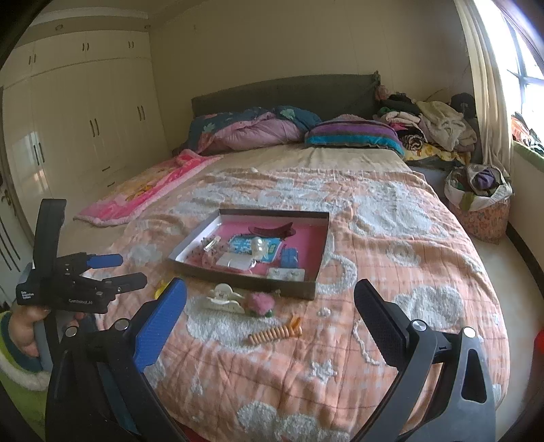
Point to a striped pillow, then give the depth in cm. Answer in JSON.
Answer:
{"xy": [353, 134], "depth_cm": 112.4}

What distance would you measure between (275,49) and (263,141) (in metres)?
1.44

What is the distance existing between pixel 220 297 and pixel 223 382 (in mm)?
136

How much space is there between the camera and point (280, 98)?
1912 mm

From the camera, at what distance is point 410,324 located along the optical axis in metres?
0.07

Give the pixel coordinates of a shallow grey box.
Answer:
[321, 248]

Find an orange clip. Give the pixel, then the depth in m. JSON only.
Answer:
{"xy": [275, 333], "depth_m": 0.267}

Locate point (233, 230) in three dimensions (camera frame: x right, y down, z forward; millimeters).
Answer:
(-94, 18, 528)

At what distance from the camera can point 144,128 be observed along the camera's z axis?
2.31 m

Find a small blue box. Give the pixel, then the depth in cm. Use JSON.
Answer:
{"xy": [289, 258], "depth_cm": 37.1}

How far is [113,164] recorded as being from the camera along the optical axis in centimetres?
193.9

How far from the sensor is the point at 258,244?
411 millimetres

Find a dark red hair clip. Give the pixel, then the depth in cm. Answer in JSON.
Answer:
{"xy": [272, 233], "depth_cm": 48.3}

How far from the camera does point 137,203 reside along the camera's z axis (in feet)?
2.65

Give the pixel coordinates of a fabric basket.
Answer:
[479, 203]

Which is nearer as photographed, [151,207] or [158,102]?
[151,207]

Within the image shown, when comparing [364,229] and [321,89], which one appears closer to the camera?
[364,229]

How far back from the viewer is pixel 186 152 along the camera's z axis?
1.42 meters

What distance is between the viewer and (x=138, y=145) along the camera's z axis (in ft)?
7.46

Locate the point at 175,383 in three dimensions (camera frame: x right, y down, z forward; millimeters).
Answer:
(-143, 243, 221)

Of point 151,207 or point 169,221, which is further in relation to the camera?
point 151,207

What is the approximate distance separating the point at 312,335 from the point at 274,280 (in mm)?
102

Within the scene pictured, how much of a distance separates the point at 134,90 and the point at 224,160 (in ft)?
7.12
